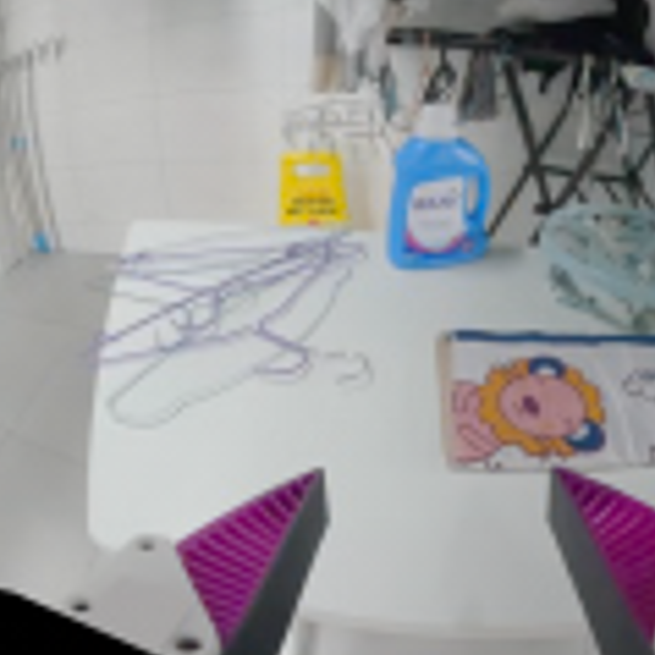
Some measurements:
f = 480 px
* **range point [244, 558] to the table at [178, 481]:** 31.1 cm
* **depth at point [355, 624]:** 28.5 cm
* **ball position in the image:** no ball visible
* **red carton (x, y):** not in this picture
